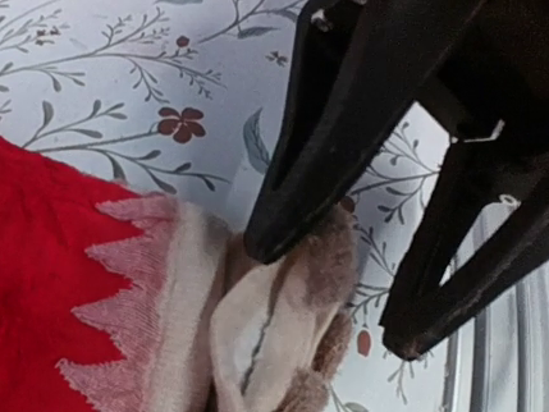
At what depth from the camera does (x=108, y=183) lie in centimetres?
11.1

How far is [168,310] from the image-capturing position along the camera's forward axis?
0.095m

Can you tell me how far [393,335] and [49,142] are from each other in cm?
11.3

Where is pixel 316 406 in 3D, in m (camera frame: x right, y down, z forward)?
(0.010, 0.044, 0.089)

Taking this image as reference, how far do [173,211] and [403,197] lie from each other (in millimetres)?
104

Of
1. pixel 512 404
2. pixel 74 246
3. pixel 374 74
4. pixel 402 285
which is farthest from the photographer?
pixel 512 404

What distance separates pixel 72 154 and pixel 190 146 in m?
0.039

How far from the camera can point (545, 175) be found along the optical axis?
98 millimetres

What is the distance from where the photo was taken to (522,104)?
10.8 centimetres

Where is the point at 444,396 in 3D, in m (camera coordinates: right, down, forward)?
(0.059, 0.064, 0.133)

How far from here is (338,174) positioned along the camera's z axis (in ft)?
0.266

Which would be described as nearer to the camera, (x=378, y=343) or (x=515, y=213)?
(x=515, y=213)

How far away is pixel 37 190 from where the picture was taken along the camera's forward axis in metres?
0.099

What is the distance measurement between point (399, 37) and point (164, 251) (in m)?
0.071

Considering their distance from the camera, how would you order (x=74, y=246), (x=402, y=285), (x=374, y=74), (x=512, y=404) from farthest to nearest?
(x=512, y=404), (x=402, y=285), (x=74, y=246), (x=374, y=74)

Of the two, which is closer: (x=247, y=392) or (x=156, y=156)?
(x=247, y=392)

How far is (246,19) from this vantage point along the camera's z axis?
0.201 m

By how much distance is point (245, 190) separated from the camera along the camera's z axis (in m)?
0.142

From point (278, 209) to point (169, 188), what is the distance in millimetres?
56

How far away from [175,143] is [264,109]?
0.043 m

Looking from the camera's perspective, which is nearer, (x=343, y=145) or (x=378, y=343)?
(x=343, y=145)

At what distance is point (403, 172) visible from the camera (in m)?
0.187

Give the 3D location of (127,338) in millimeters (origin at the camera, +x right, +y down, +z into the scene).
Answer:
(-32, 29, 88)
